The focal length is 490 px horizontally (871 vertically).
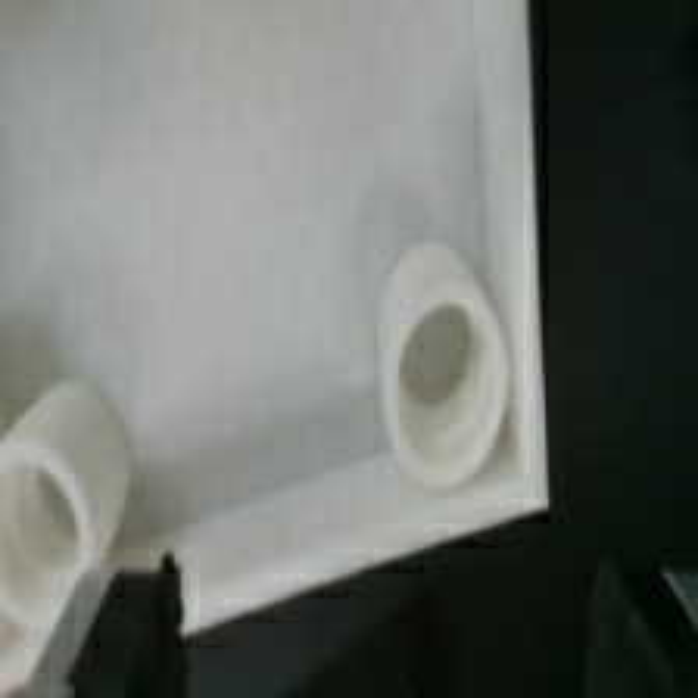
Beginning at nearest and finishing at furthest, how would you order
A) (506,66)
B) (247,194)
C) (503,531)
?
(506,66) → (247,194) → (503,531)

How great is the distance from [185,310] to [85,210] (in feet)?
0.104

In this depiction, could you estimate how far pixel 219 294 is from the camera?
149 millimetres

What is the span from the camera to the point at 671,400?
0.164 metres

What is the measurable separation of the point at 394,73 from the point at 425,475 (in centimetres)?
6.4

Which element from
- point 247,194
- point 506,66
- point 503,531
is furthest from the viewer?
point 503,531

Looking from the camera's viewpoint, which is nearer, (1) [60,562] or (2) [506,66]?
(2) [506,66]

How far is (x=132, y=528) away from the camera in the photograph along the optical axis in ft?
0.530

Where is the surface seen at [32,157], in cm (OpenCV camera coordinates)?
(-9.1, -3.0, 14.0)

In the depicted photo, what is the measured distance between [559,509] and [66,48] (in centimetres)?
17.2

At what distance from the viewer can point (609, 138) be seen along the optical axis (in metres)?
0.148

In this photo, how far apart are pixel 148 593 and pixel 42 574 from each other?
9.1cm

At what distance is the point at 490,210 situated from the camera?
140 mm

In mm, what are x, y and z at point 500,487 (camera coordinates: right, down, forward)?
(39, 22, 133)

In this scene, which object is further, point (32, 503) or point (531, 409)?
point (32, 503)

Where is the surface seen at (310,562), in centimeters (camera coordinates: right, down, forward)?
(-1.2, 3.4, 13.6)

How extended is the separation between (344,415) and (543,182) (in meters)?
0.073

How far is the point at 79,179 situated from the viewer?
0.465 ft

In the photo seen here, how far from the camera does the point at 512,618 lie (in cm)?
17.6

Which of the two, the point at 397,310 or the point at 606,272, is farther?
the point at 606,272

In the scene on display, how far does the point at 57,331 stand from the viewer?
0.149m

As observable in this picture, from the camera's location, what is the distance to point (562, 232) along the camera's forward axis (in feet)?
0.500

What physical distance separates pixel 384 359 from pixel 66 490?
8.7 cm
